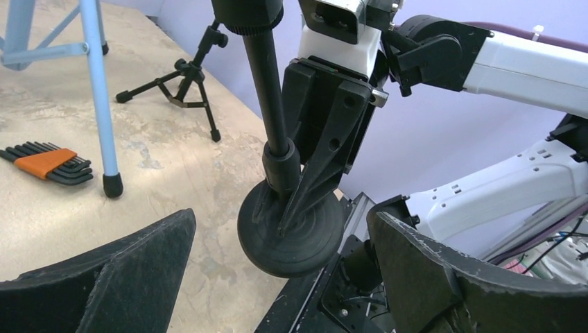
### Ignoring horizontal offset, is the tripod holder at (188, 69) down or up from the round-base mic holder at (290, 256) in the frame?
up

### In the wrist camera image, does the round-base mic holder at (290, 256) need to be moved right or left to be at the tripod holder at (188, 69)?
left

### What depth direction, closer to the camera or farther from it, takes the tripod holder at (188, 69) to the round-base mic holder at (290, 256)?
closer

